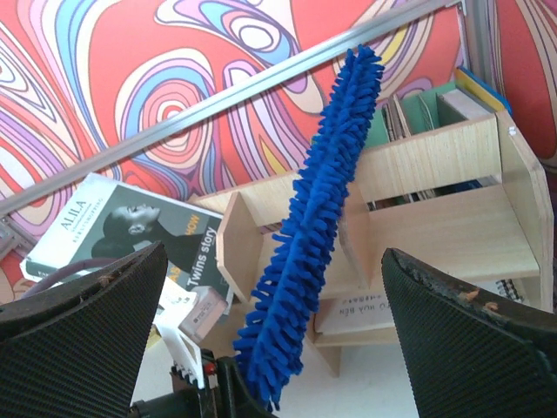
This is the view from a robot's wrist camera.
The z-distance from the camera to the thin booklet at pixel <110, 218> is 510 mm.
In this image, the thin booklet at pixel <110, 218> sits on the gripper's left.
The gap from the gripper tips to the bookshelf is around 372 mm.
